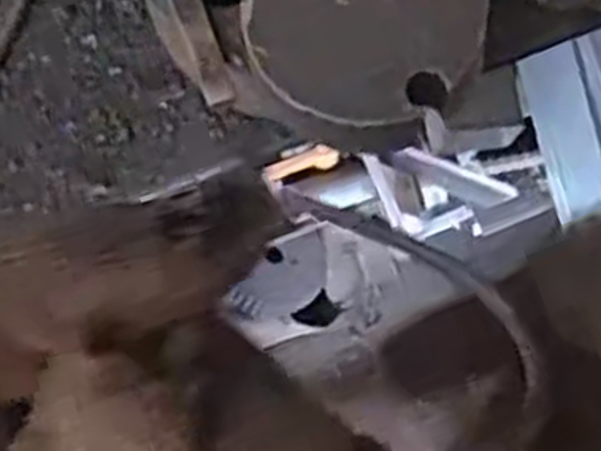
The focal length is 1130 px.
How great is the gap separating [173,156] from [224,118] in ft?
0.072

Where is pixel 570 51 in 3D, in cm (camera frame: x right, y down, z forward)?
(25.0, -16.1, 103.3)

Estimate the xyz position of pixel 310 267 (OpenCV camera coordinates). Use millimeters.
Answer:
(10, 44, 1201)

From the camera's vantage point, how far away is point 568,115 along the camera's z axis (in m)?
1.051

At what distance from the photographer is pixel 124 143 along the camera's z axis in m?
0.389

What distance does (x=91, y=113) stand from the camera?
393mm

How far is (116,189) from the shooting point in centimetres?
38.6

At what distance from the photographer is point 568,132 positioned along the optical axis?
3.454 feet

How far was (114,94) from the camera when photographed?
395 mm

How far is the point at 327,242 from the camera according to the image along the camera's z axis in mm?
1221

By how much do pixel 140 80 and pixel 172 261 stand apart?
0.226m

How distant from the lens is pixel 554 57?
1042 millimetres

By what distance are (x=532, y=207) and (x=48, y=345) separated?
0.964m

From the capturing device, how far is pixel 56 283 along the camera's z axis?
7.39 inches

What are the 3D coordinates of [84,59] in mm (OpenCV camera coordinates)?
(-77, -59, 398)
